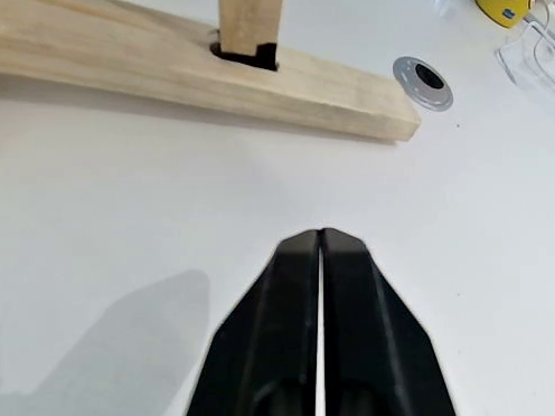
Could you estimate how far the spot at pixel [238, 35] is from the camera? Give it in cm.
Around 15.9 centimeters.
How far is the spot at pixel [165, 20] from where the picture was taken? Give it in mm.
The spot at pixel [165, 20] sits about 160 millimeters away.
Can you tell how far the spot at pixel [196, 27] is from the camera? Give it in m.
Around 0.168 meters.
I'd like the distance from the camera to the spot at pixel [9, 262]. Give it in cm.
The camera is 12.1 centimeters from the spot at pixel [9, 262].
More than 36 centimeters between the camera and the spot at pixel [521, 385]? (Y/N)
N
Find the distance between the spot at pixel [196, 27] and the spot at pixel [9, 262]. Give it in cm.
Estimated: 12.3 centimeters.
